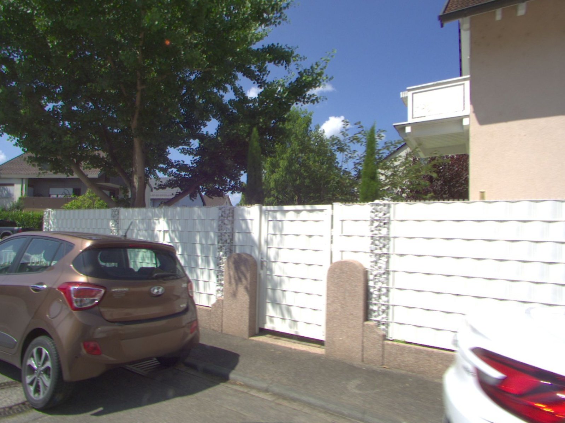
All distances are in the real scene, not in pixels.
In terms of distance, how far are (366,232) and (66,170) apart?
24.2 ft

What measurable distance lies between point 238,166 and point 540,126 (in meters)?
6.10

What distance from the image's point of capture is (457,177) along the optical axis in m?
12.5

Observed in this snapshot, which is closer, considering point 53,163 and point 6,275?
point 6,275

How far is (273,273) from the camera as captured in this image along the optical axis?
5.25 metres

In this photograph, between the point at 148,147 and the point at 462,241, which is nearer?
the point at 462,241

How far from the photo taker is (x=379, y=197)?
16.0 ft

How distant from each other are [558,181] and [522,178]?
454 millimetres

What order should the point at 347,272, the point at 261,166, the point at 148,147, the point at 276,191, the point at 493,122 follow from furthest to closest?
the point at 276,191 > the point at 148,147 > the point at 493,122 > the point at 261,166 > the point at 347,272

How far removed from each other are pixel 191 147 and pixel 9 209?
28417mm

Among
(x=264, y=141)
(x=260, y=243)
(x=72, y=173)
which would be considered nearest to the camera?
(x=260, y=243)

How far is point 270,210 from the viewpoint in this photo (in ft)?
17.5

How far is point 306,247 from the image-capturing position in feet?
16.5

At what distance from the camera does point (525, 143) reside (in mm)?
5986

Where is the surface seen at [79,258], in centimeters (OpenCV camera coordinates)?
(-185, 42, 305)

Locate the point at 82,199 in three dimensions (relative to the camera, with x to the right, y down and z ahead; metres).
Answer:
(-17.73, -1.01, 29.69)

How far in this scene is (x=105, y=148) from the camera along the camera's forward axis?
9.76m

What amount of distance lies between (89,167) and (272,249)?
686 cm

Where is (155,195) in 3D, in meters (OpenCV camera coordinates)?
(-20.20, -2.48, 54.06)

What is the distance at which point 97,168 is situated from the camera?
9.50 meters

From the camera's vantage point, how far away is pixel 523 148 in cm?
599

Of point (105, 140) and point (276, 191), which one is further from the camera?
point (276, 191)

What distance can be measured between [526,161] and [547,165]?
0.93ft
